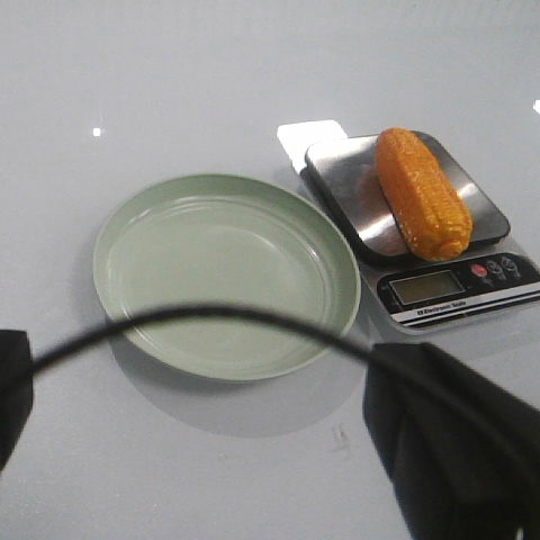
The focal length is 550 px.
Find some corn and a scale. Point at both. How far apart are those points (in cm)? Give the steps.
Corn: pixel (433, 218), depth ≈ 39.7 cm
Scale: pixel (423, 295), depth ≈ 41.1 cm
Offset in the image plane ≈ 5.6 cm
Depth offset = 41.1 - 39.7 = 1.4 cm
Total distance = √(offset in the image plane² + depth offset²) = √(5.6² + 1.4²) = 5.8 cm
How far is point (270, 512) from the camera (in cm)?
32.0
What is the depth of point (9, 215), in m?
0.461
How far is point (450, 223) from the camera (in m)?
0.390
